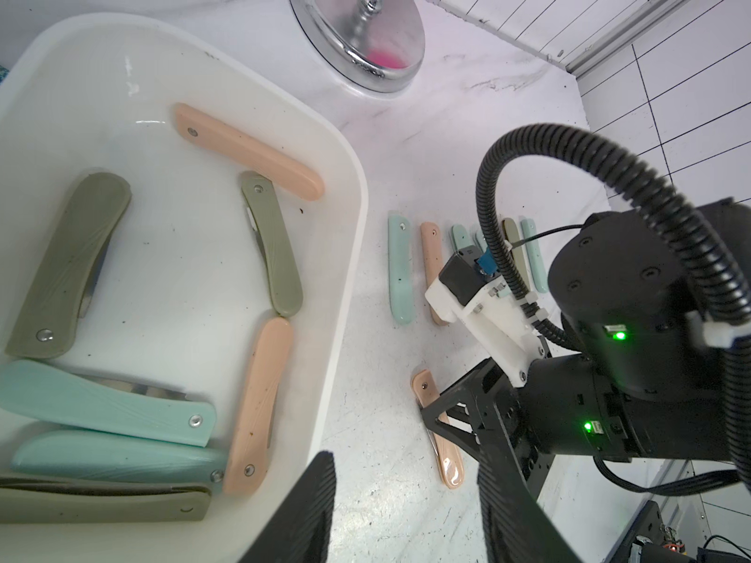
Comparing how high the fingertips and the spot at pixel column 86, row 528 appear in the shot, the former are higher.
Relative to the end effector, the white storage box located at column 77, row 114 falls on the left.
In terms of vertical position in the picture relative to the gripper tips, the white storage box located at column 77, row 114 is further up.
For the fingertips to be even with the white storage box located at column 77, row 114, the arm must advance 12 cm.
